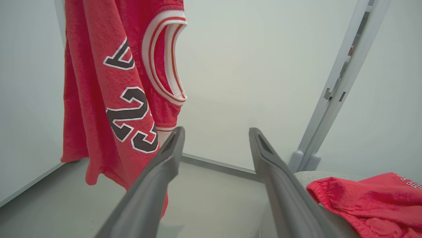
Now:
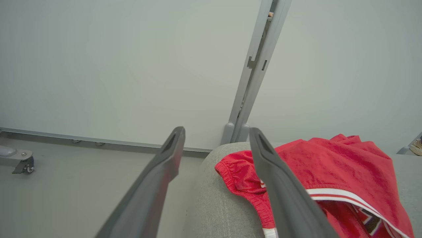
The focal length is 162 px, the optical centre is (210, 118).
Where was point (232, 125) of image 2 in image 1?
[301, 153]
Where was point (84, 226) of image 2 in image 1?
[162, 224]
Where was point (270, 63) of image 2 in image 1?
[349, 95]
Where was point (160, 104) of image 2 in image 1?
[233, 126]
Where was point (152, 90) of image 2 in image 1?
[228, 113]
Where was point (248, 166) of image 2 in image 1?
[343, 194]
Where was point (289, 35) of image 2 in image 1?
[372, 69]
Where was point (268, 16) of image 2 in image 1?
[350, 49]
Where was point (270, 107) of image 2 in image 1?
[346, 139]
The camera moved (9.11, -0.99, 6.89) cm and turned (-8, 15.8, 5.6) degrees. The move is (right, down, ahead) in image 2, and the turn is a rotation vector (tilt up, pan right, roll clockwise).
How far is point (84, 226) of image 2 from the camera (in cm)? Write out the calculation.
In image 1: (162, 224)
Lens distortion: too large to triangulate
Depth by eye ≈ 44.6 cm
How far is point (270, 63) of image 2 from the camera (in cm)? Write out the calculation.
In image 1: (349, 95)
Lens distortion: too large to triangulate
Depth by eye ≈ 54.5 cm
